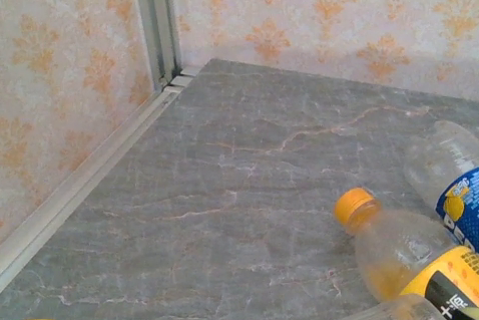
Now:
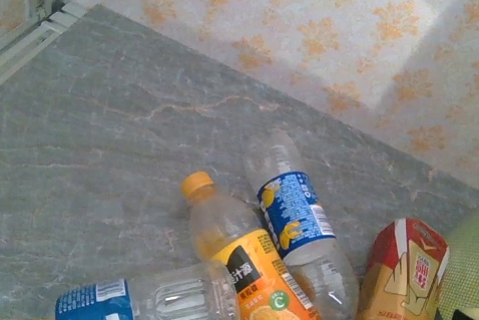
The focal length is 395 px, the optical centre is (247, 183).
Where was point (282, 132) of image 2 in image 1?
[449, 124]
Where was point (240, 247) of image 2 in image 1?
[438, 273]
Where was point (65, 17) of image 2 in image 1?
[184, 79]
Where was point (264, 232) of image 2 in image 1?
[467, 249]
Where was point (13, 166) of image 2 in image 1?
[148, 221]
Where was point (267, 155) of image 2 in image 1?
[437, 155]
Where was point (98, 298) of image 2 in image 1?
out of view
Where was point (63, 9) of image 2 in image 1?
[182, 73]
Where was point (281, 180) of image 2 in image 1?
[468, 179]
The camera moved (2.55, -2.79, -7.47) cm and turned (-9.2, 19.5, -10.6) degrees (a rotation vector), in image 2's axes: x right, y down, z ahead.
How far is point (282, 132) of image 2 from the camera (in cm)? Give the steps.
Same point in image 1: (449, 124)
Lens distortion: small
With the camera's turn undone = (449, 124) rotated by (9.2, -19.5, 10.6) degrees = (315, 91)
Shift in y = 91 - 132 = -41 px
Pixels from centre = 91 - 183 = -92 px
Depth = (focal length * move down - pixels from centre * move ahead) / shift = (395 * (-2.79) - (-92) * (-7.47)) / (-41) = (-1102.05 - 687.24) / (-41) = -1789.29 / (-41) = 43.6 cm
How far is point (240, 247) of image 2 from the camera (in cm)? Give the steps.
Same point in image 1: (438, 273)
Lens distortion: small
With the camera's turn undone = (438, 273) rotated by (9.2, -19.5, 10.6) degrees = (277, 221)
Shift in x = 277 - 240 = 37 px
Pixels from centre = 277 - 247 = 30 px
Depth = (focal length * move right - pixels from centre * move ahead) / shift = (395 * 2.55 - 30 * (-7.47)) / 37 = (1007.25 - (-224.1)) / 37 = 1231.35 / 37 = 33.3 cm
